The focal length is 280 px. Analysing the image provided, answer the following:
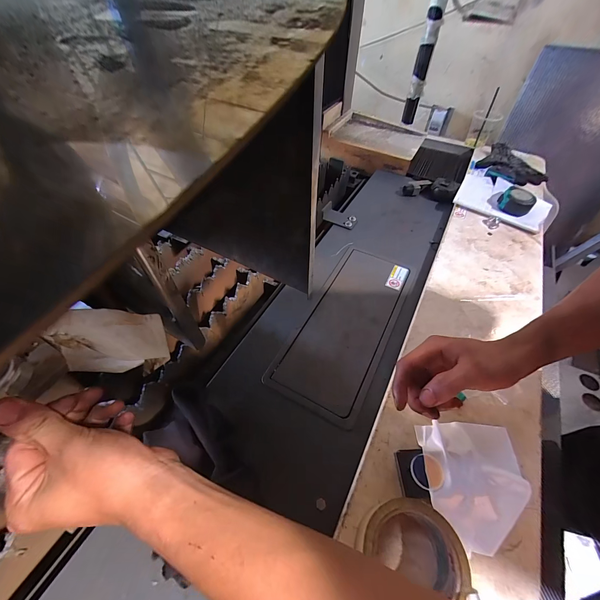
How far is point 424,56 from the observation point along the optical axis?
4.099ft

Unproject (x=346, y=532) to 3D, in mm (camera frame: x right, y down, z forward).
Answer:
(53, 266, 316)

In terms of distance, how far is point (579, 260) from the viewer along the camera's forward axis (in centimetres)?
171.0

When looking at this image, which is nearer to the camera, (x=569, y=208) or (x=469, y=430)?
(x=469, y=430)

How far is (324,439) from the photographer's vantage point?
39.6 centimetres

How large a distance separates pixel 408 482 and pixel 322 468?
4.33 inches

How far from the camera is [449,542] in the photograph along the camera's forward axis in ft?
0.917

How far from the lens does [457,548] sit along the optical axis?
0.278m

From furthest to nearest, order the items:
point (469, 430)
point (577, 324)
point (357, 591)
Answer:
point (469, 430) > point (577, 324) > point (357, 591)

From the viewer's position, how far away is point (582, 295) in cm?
31.6

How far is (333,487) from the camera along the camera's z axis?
1.186 feet

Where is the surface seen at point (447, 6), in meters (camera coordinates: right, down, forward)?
(0.624, -1.242, 1.169)

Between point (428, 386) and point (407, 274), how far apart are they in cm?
36.8

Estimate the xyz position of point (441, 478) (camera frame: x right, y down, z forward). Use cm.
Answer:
(17.0, 21.5, 33.2)

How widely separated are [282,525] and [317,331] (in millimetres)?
326

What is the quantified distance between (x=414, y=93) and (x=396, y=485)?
1680mm

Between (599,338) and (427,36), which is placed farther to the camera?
(427,36)

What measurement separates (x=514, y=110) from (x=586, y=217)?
0.756m

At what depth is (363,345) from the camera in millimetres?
487

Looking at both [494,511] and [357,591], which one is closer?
[357,591]

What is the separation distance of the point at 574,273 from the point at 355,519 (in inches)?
87.15

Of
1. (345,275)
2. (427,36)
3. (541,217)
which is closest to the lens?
(345,275)

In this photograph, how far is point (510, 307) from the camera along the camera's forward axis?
0.531 m
